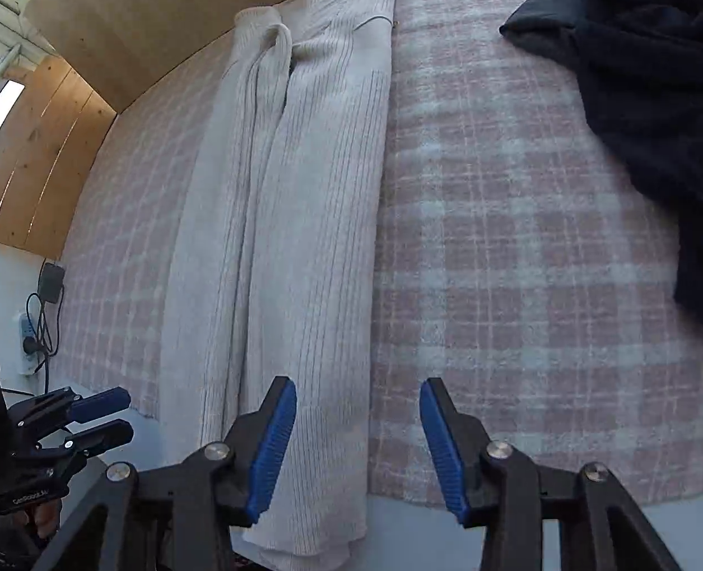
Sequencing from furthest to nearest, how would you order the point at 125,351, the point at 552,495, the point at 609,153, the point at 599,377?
1. the point at 125,351
2. the point at 609,153
3. the point at 599,377
4. the point at 552,495

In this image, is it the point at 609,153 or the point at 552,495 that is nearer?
the point at 552,495

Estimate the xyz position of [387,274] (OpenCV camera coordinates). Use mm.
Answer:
(19, -6, 184)

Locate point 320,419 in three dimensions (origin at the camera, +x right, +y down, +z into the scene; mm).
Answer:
(-15, 62, 150)

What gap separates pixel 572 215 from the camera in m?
0.147

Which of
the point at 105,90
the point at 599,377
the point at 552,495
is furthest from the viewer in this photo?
the point at 105,90

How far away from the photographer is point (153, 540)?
5.2 centimetres

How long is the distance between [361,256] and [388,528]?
143 mm

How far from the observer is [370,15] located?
25.2 cm

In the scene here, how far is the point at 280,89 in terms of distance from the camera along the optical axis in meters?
0.242

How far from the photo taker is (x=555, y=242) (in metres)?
0.148

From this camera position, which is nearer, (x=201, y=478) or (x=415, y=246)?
(x=201, y=478)

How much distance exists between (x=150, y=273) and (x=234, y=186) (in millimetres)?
150

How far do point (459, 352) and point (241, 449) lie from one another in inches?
4.41

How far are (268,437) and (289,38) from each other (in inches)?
12.13

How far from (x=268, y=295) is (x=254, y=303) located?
0.57 inches

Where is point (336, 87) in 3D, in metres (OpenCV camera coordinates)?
(-0.011, -0.143, 0.219)

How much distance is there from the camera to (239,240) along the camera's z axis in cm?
21.6

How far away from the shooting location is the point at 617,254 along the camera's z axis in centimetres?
13.2

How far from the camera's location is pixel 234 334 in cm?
20.0

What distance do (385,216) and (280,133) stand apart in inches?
3.99

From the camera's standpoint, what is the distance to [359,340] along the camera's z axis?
0.542 ft

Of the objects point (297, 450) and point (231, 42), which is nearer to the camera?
point (297, 450)
